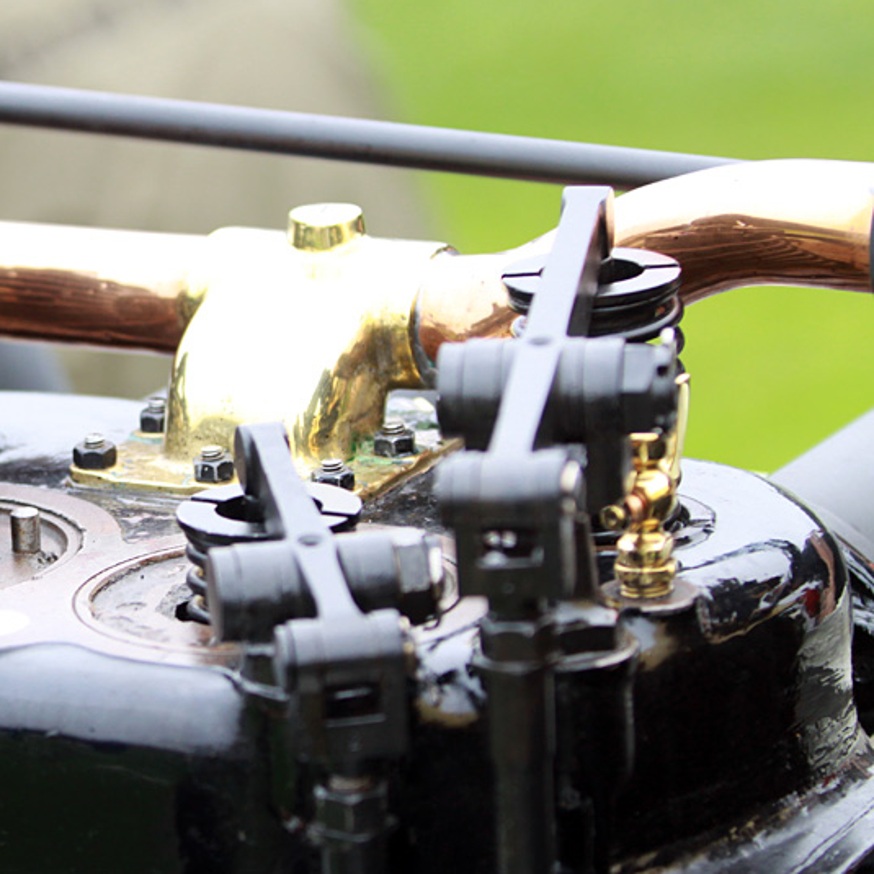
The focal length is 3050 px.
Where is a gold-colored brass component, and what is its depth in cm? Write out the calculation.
Location: (288, 345)
Edge pixels: (116, 486), (428, 242)
Apparent size = sqrt((428 - 116)^2 + (486 - 242)^2) = 396 px
True size: about 13.2 cm
Distance = focal length * true size / apparent size = 3050 * 13.2 / 396 = 101.7 cm
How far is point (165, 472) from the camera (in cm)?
101.6
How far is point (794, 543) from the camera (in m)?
0.909
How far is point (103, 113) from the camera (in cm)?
116.2
